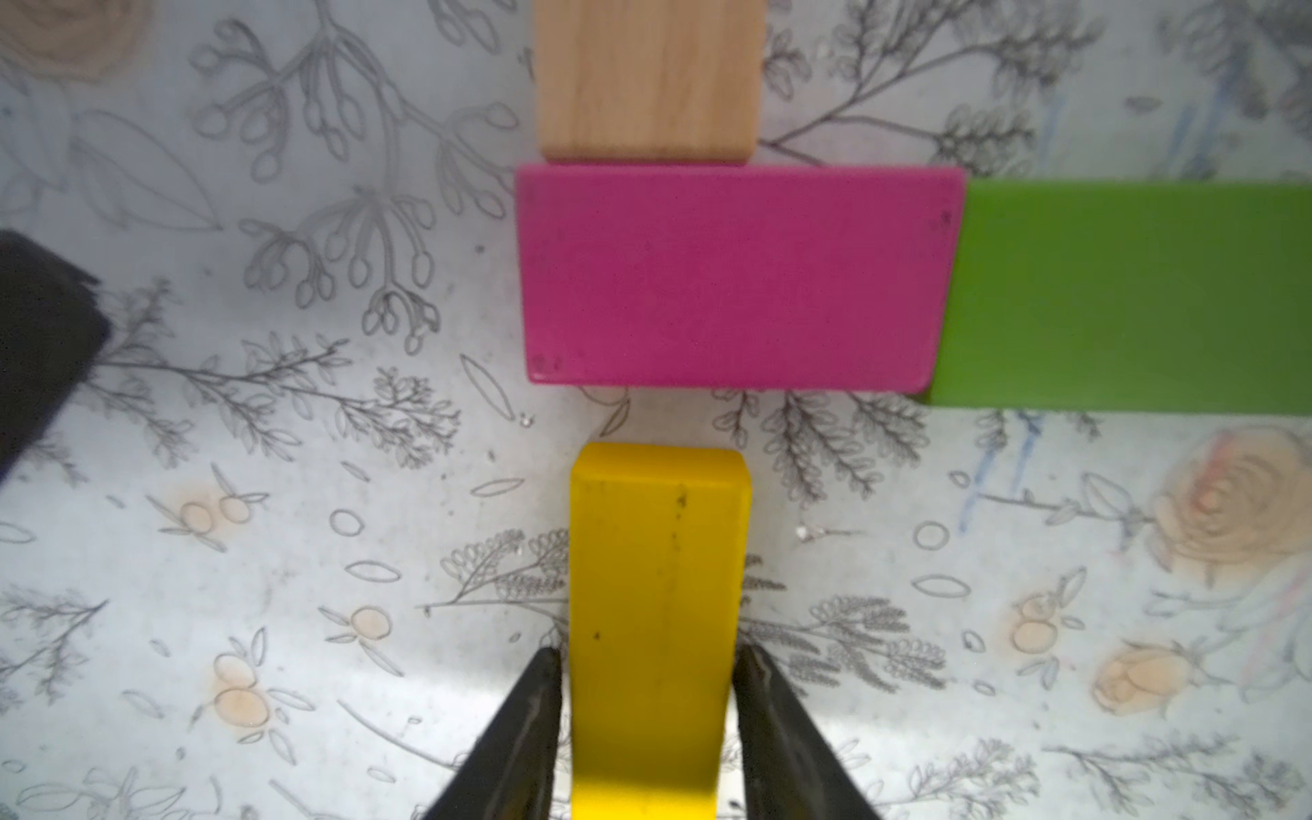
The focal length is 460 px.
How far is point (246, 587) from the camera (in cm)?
9.9
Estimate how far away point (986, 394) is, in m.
0.068
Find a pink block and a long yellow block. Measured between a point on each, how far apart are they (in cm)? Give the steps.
Pink block: at (762, 277), depth ~ 6.4 cm
Long yellow block: at (658, 502), depth ~ 7.5 cm
Difference in the image plane ~ 3.4 cm
Depth difference = 7.5 - 6.4 = 1.1 cm
Total distance = sqrt(difference in the image plane**2 + depth difference**2) = sqrt(3.4**2 + 1.1**2) = 3.6 cm
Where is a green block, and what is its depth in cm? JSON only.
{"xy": [1131, 294], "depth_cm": 6.3}
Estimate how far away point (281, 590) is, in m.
0.099
